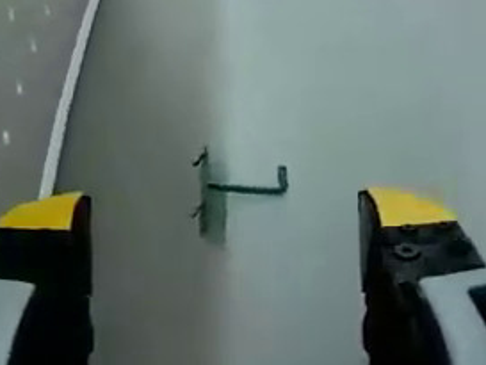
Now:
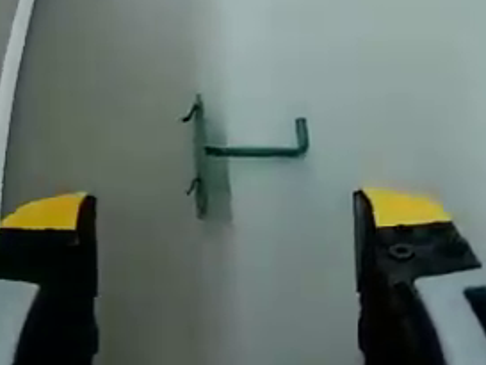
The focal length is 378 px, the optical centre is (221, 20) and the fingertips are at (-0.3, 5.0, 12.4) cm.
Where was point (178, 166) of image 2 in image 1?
[188, 197]
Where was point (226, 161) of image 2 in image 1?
[226, 195]
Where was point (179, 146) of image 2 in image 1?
[188, 181]
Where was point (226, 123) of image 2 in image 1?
[228, 165]
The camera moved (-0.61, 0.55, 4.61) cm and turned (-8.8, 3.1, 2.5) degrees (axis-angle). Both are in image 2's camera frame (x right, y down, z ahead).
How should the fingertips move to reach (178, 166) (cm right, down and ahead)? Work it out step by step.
Same point in image 1: (188, 197)
Lens distortion: too large to triangulate
Depth by eye ≈ 13.1 cm
Right of the camera ≈ -1.6 cm
Down from the camera ≈ 5.4 cm
From the fingertips = (right, down, depth) - fingertips = (-1.6, 5.4, 13.1) - (-0.3, 5.0, 12.4) = (-1.3, 0.4, 0.7) cm
Between the fingers? maybe
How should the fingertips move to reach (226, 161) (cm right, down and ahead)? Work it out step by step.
Same point in image 1: (226, 195)
Lens distortion: too large to triangulate
Depth by eye ≈ 13.1 cm
Right of the camera ≈ 0.2 cm
Down from the camera ≈ 5.1 cm
From the fingertips = (right, down, depth) - fingertips = (0.2, 5.1, 13.1) - (-0.3, 5.0, 12.4) = (0.5, 0.1, 0.7) cm
Between the fingers? maybe
